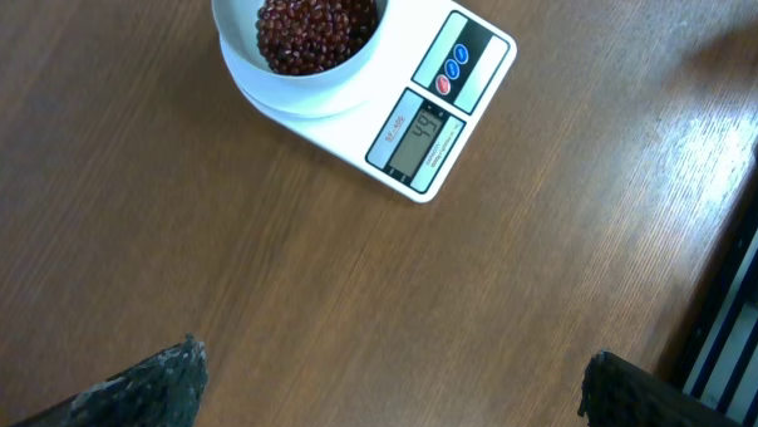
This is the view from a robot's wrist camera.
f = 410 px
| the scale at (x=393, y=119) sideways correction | left: 0.6 centimetres |
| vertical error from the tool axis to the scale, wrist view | up: 0.7 centimetres |
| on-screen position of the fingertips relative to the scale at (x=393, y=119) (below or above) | below |
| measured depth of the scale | 32.0 centimetres |
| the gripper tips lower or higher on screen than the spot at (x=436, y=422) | higher |
